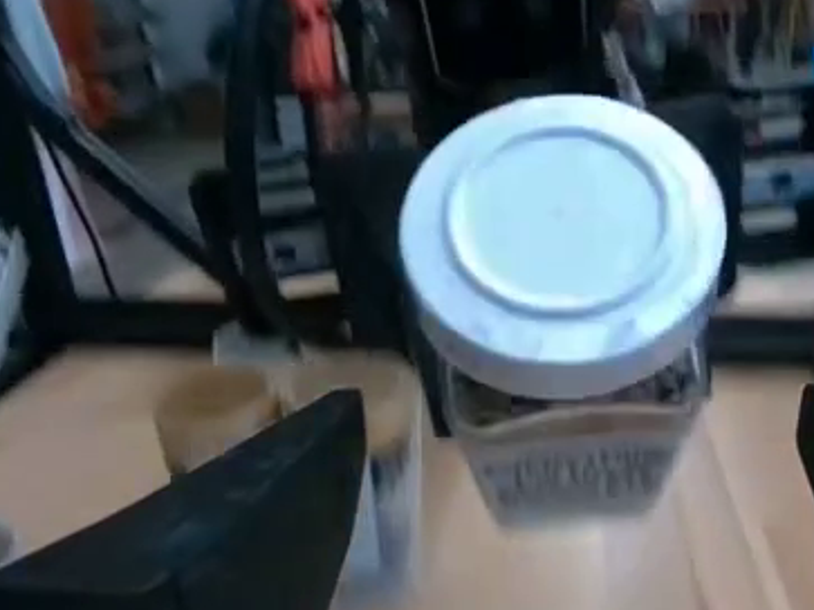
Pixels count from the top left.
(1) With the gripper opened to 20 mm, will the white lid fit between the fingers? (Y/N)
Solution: N.
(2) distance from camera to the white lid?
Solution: ~107 mm.
